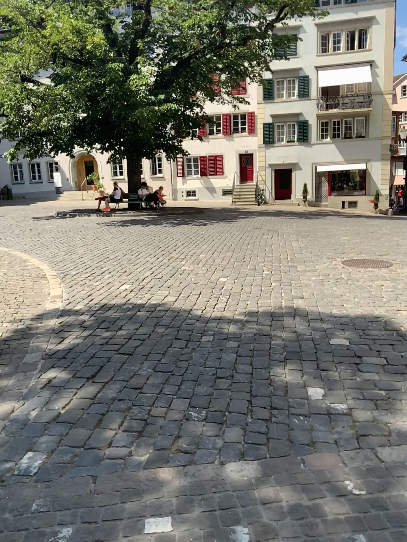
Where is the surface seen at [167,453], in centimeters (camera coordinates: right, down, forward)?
(-20, 101, 249)

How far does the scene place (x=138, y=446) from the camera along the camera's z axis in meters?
2.56

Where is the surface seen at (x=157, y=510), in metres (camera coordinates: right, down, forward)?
(-0.21, 1.08, 2.03)

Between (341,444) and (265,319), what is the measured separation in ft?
7.23

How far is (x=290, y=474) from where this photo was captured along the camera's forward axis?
2275 mm

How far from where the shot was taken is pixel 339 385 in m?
3.25

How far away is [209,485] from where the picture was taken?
2.21m

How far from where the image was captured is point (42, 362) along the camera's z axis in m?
3.81

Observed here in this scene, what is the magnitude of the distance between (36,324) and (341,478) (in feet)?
11.7

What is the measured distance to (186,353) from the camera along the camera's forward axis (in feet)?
12.7

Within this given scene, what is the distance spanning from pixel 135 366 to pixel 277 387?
3.76 feet

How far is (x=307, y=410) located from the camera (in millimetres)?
2914

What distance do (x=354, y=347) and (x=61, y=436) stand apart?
8.19 feet

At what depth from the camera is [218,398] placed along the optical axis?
310 centimetres

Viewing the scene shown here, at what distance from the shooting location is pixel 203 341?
4.16 m

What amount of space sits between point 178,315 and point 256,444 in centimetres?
246

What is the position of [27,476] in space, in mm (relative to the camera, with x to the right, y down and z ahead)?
(-912, 1069, 2330)
